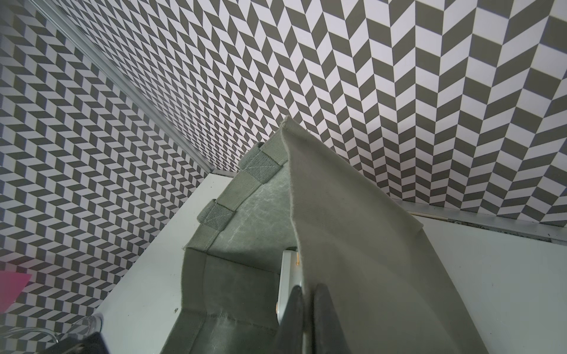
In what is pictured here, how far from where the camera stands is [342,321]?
3.72 inches

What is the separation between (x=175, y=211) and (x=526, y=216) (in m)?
1.010

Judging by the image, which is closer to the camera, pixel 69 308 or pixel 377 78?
pixel 377 78

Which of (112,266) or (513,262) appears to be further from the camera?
(112,266)

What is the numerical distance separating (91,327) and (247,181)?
709 mm

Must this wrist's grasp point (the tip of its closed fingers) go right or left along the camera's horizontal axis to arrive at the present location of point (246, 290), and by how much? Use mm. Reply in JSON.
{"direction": "left", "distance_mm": 72}

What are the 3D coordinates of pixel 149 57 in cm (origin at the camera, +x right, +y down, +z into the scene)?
(-34.9, -28.5, 48.1)

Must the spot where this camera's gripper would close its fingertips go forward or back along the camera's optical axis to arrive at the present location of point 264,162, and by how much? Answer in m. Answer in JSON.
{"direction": "forward", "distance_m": 0.109}

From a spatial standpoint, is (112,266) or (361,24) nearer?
(361,24)

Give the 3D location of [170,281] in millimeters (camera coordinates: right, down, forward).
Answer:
(-334, 250, 540)

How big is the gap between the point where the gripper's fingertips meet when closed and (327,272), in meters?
0.017

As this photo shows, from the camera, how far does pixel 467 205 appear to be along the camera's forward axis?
0.342 meters

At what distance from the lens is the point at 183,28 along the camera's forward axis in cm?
36.1

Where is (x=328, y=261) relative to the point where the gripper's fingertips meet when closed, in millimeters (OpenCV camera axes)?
(14, -12, 11)

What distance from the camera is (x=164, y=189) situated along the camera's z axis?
78.7 cm

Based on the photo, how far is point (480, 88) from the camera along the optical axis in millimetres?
215

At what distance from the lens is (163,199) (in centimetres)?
79.3

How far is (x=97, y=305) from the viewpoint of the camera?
679 mm

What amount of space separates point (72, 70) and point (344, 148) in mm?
766

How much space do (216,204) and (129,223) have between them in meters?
0.689

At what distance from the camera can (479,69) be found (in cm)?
20.4

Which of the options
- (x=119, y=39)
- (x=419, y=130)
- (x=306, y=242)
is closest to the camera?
(x=306, y=242)

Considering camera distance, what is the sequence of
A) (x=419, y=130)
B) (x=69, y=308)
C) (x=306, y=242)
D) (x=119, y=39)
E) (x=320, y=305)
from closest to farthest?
(x=320, y=305) < (x=306, y=242) < (x=419, y=130) < (x=119, y=39) < (x=69, y=308)

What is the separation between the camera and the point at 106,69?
59.6 cm

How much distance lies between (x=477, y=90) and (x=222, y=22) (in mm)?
353

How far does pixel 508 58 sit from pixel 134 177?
3.052ft

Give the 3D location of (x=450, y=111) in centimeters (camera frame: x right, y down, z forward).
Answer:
(19.6, -8.4, 24.7)
